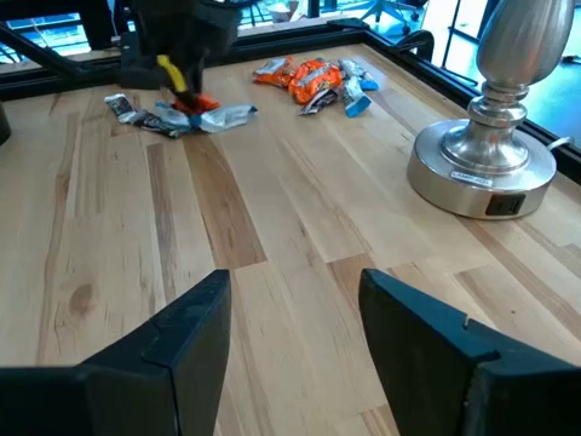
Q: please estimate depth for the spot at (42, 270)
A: 322mm
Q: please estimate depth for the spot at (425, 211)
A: 378mm
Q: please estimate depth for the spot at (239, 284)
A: 313mm
